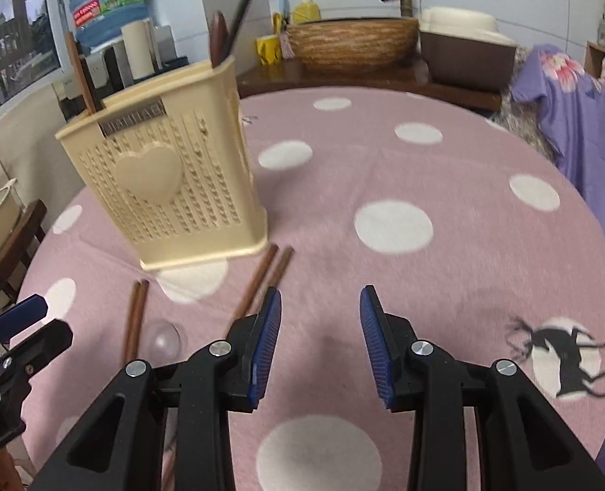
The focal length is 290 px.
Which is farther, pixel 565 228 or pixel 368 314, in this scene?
pixel 565 228

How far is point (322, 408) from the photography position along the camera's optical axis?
15.4 centimetres

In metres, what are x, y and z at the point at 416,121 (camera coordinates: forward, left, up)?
(0.392, -0.177, 0.192)

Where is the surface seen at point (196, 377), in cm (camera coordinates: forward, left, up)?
(6.9, 2.9, -3.6)

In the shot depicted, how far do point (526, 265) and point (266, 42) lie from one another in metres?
1.024

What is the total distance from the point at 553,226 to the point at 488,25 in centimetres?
46.1

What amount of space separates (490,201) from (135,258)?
0.375 meters

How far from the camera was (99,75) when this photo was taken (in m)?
0.539

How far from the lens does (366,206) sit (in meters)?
0.271

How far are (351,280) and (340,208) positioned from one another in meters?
0.086

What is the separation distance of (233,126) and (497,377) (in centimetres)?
19.3

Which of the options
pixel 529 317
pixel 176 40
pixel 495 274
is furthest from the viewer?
pixel 176 40

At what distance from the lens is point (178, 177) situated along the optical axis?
0.607 ft

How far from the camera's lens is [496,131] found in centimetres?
34.7

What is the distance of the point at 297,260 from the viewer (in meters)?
0.237

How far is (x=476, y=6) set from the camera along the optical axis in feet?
1.915

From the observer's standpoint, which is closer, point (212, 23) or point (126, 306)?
point (212, 23)

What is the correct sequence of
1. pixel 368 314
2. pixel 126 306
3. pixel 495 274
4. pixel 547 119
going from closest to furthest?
1. pixel 368 314
2. pixel 495 274
3. pixel 126 306
4. pixel 547 119

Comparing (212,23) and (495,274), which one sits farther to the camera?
(495,274)

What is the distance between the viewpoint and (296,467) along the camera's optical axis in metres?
0.129

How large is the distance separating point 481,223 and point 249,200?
209 millimetres

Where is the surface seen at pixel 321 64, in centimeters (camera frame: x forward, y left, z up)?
(63.1, -4.4, 46.2)

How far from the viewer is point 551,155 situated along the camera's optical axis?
44.3 centimetres
